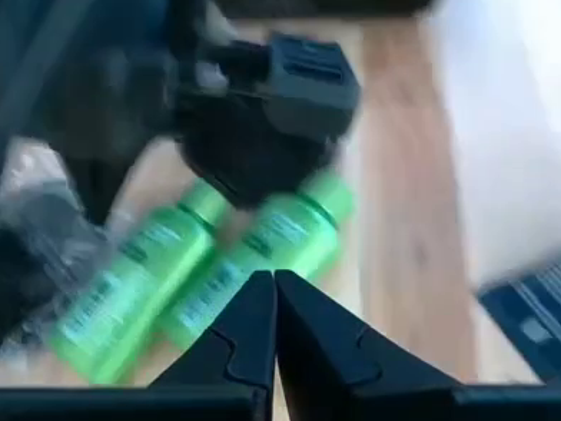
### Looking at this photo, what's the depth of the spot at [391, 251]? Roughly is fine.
~21 cm

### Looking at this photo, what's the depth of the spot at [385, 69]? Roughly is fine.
~26 cm

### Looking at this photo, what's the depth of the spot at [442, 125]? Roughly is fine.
~24 cm

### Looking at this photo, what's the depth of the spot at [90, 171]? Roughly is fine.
~18 cm

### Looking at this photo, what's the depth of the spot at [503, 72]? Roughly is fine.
~25 cm

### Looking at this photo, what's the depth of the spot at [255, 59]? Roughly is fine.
~15 cm

